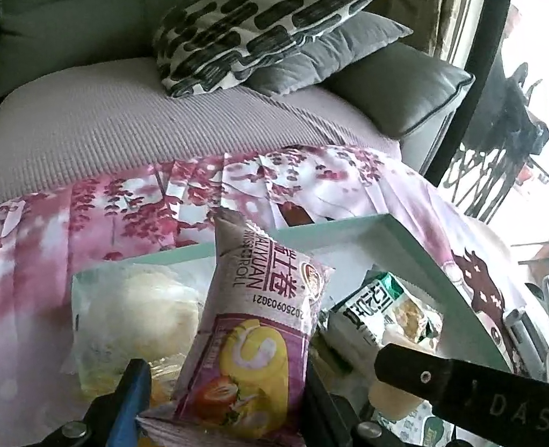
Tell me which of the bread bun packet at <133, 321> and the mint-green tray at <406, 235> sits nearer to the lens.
The bread bun packet is the nearer one.
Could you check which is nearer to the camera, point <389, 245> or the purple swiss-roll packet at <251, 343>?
The purple swiss-roll packet at <251, 343>, I think.
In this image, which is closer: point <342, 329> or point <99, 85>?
Looks like point <342, 329>.
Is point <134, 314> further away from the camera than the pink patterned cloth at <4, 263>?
no
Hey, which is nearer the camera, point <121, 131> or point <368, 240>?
Point <368, 240>, it seems.
